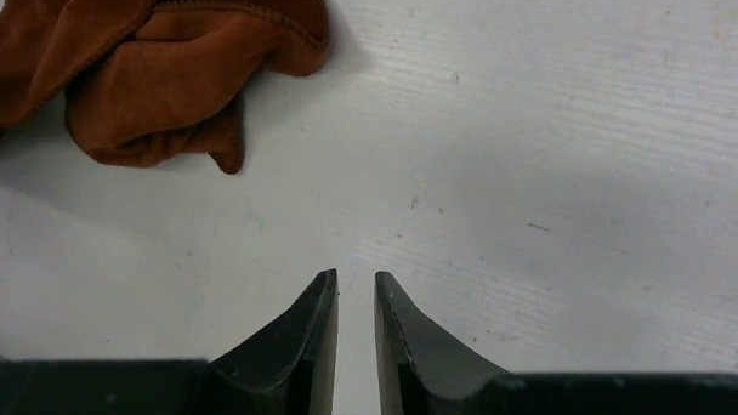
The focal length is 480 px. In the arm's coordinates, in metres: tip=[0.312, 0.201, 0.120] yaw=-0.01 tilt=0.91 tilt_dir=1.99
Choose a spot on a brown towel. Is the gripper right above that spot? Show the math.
Brown towel: at (148, 22)
Going straight down, the gripper lands at: (456, 245)
Offset right in the image ~ -0.158 m
Offset up in the image ~ 0.120 m
Image right, in the arm's axes = (cos(yaw), sin(yaw)) = (cos(-0.01), sin(-0.01)) = (1.000, -0.010)
Image up, in the arm's axes = (-sin(yaw), cos(yaw)) = (0.010, 1.000)
Move = offset right * image right + offset up * image up = -0.158 * (1.000, -0.010) + 0.120 * (0.010, 1.000) = (-0.157, 0.122) m
Goal = tip + move = (0.312, 0.201) + (-0.157, 0.122) = (0.155, 0.323) m
Distance to move = sqrt((-0.157)**2 + 0.122**2) = 0.199 m
Lined up (within 0.02 m)? 0.199 >= 0.02, so no
